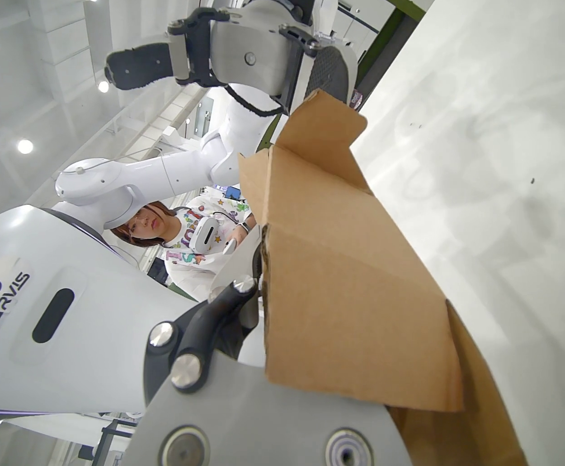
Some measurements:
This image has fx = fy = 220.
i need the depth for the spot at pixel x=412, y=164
About 284mm
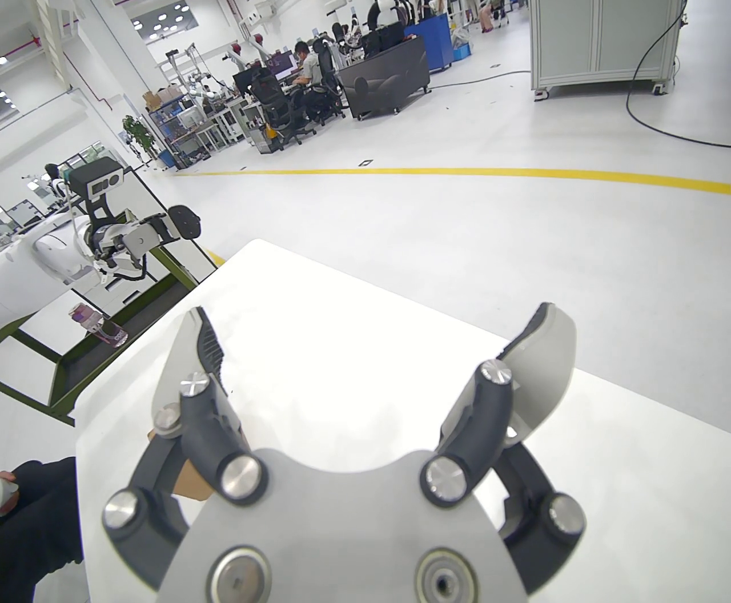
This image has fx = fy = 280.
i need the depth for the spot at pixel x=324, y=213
About 2082mm
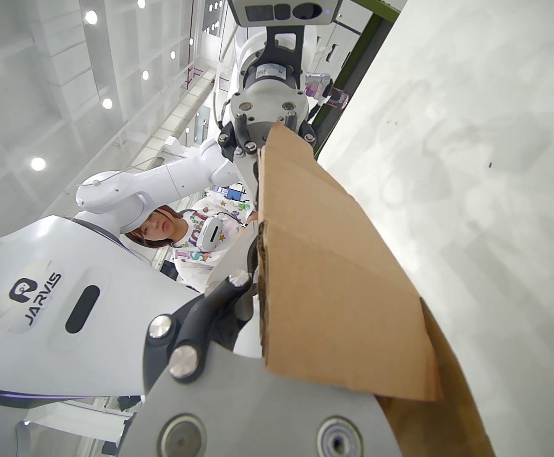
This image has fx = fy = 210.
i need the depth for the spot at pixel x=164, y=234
About 809mm
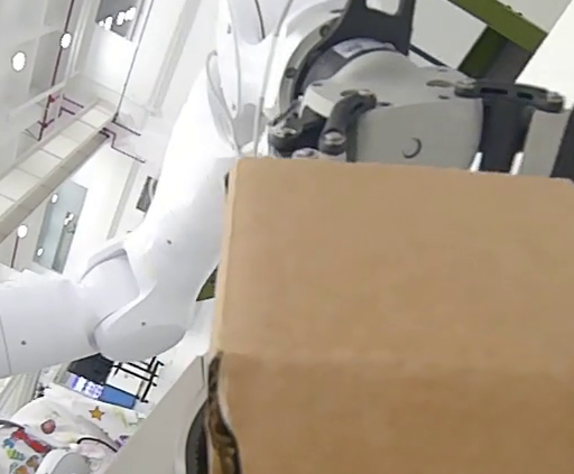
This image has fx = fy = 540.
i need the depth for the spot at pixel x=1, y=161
About 5978mm
